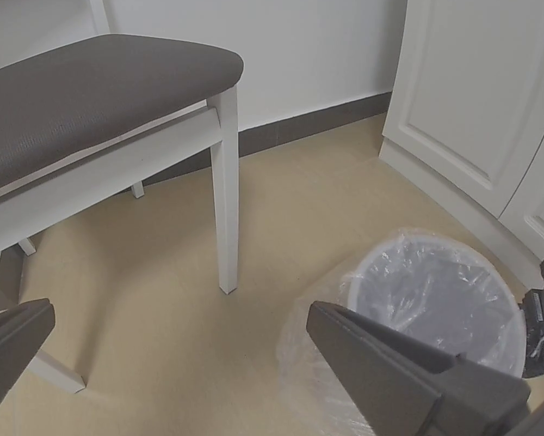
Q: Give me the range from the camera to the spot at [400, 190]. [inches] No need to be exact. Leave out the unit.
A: 32
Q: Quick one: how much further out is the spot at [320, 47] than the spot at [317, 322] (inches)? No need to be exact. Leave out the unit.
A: 27
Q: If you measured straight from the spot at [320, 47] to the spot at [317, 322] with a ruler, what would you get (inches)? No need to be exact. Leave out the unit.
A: 35
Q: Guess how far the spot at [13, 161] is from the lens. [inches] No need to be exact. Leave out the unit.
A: 5
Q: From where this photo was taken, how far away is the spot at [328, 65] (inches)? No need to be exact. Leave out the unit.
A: 33
